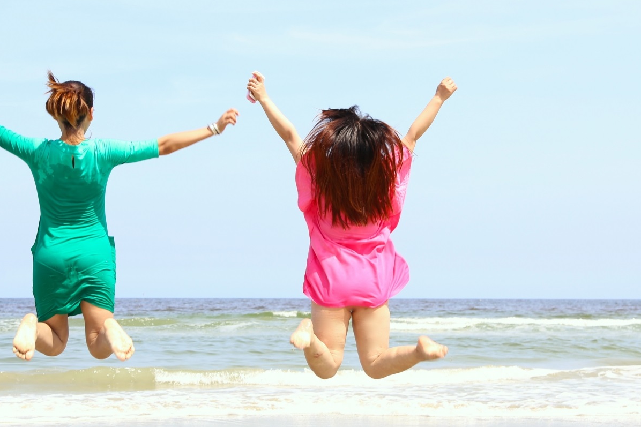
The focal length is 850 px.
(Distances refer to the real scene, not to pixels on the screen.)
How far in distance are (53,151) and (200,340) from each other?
14713 millimetres

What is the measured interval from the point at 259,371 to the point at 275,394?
9.07 ft

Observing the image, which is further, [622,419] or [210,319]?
[210,319]

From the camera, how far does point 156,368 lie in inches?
531

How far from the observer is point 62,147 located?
16.4 feet

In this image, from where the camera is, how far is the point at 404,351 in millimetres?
4718

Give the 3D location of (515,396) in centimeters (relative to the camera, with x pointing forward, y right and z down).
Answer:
(1050, 243, 228)

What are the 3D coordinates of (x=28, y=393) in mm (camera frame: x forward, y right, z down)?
(10927, -3784, 2329)

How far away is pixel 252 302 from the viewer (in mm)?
69823

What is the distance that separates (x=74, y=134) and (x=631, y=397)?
26.5 feet

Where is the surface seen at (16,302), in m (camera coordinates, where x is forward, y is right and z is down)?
(68.47, -24.48, 7.17)

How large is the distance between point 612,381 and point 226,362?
640cm

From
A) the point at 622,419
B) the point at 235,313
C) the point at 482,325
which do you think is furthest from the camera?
the point at 235,313

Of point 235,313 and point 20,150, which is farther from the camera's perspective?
point 235,313

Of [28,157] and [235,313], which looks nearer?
[28,157]

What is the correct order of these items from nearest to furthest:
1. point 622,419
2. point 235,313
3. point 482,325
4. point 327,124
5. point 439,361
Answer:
1. point 327,124
2. point 622,419
3. point 439,361
4. point 482,325
5. point 235,313

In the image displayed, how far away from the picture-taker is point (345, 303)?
16.1 ft

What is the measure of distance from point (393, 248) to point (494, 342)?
1477 centimetres

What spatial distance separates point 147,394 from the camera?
1057cm

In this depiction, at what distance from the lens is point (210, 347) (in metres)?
17.5

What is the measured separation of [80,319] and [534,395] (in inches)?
839

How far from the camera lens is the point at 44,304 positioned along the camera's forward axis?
5.06 meters

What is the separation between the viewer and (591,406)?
972cm
